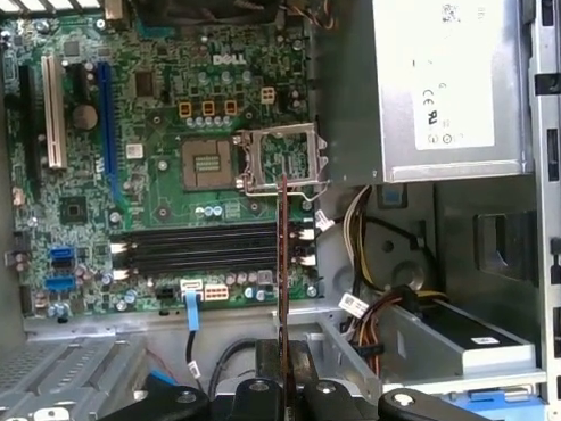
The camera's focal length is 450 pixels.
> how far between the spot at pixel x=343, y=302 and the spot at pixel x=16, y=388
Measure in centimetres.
23.6
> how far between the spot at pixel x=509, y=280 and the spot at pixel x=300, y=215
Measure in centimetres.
16.1
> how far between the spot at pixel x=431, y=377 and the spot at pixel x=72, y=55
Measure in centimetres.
35.1
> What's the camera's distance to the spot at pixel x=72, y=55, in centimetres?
34.9
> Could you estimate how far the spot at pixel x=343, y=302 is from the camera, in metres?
0.361
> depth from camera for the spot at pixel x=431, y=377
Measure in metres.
0.281
